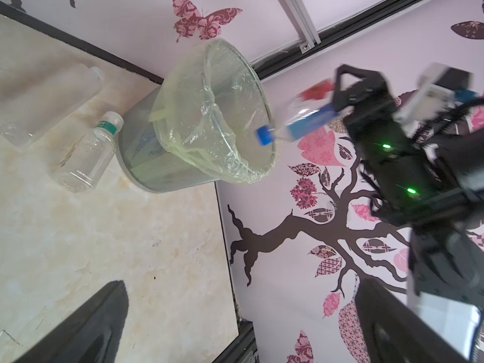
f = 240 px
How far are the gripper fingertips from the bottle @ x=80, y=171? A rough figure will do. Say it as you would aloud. Forty-two centimetres
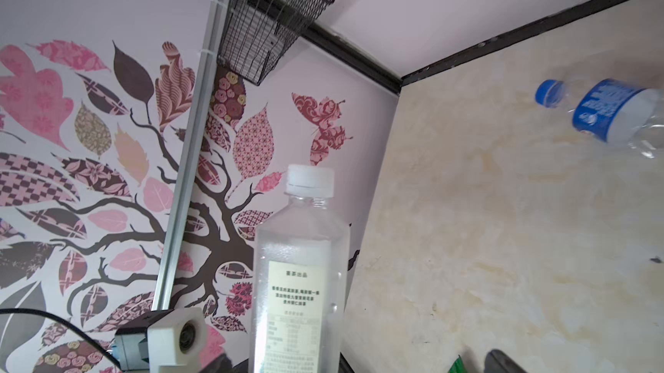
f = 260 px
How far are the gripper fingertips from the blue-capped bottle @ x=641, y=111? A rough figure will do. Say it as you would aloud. Thirty-six centimetres
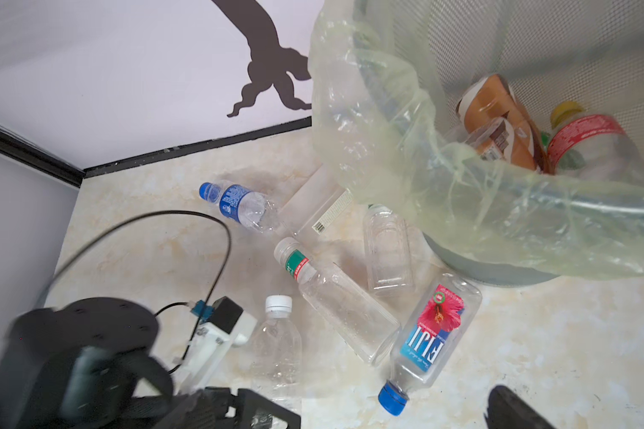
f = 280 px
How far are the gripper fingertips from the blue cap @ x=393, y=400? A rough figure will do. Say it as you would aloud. Twenty-six centimetres
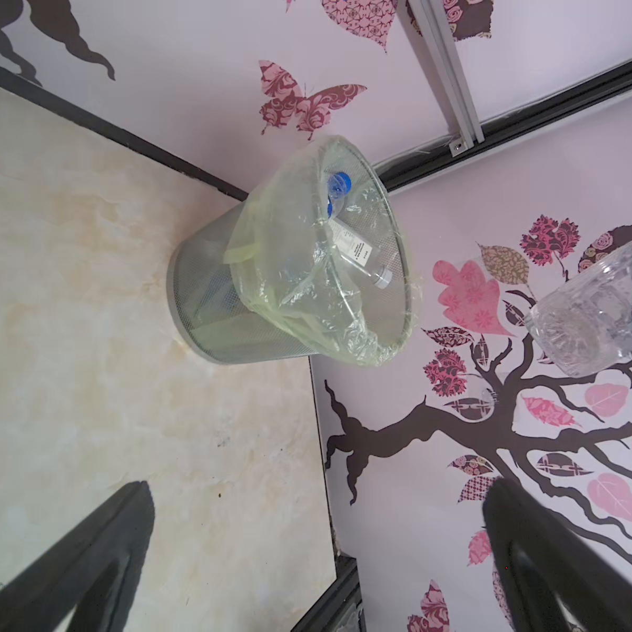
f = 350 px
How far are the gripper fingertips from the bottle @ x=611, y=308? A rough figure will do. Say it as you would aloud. Twenty-seven centimetres
